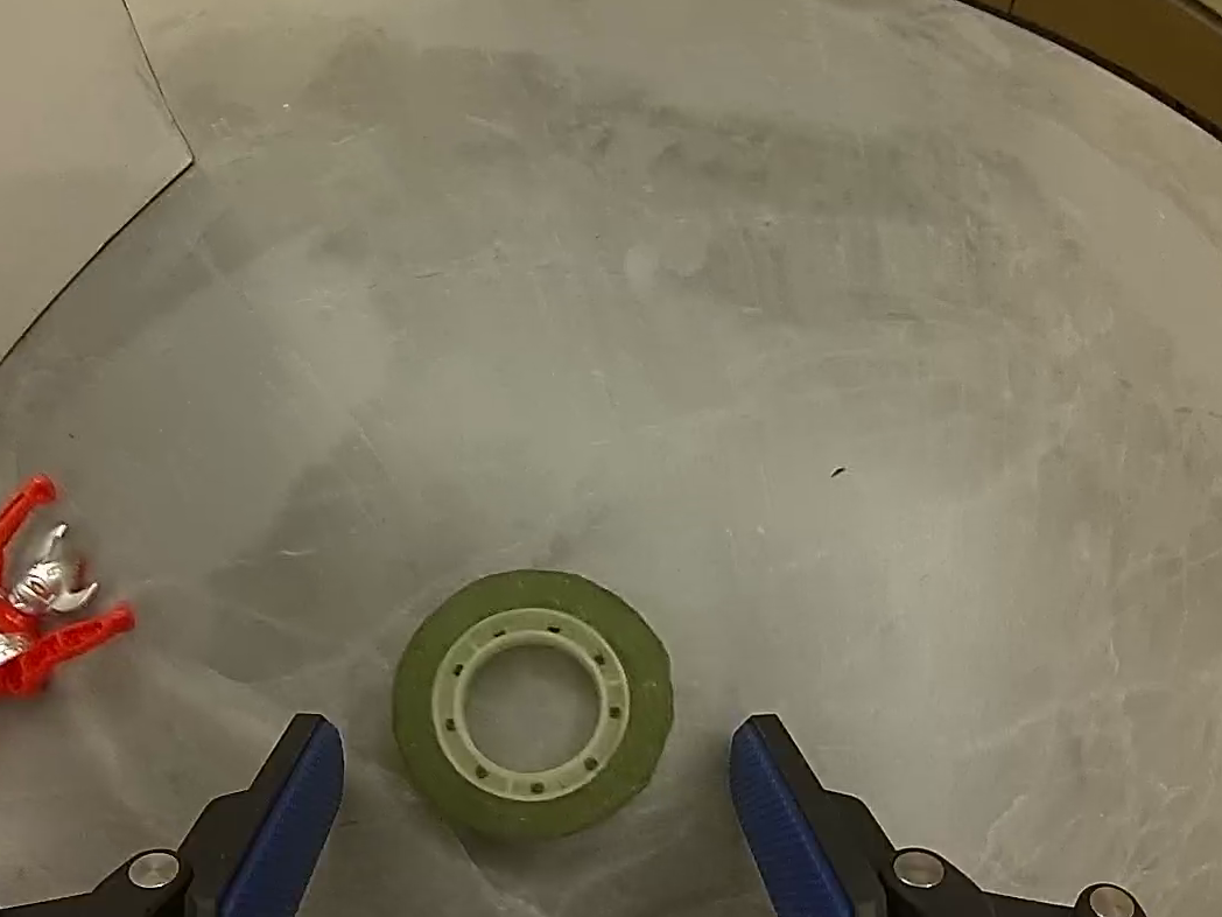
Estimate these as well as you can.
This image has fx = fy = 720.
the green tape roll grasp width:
0.05 m
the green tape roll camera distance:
0.13 m
